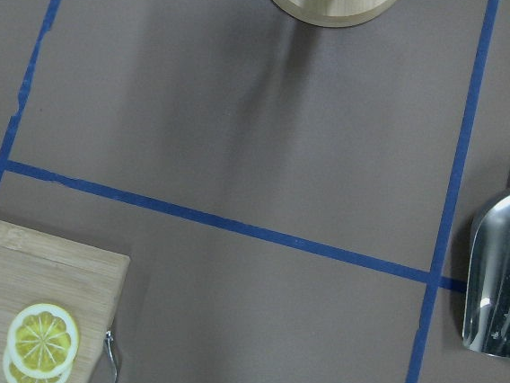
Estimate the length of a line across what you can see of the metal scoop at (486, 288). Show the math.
Actual size ≈ 12.6 cm
Opposite edges: (486, 203), (486, 353)
Size in the image = 353 − 203 = 150 px
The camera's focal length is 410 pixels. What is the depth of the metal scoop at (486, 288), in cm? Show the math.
Depth = focal length × actual size ÷ size in the image = 410 × 12.6 ÷ 150 = 34.4 cm
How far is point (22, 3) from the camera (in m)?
0.395
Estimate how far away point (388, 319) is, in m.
0.358
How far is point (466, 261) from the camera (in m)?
0.362
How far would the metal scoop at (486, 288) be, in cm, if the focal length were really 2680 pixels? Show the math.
Depth = focal length × actual size ÷ size in the image = 2680 × 12.6 ÷ 150 = 225.1 cm
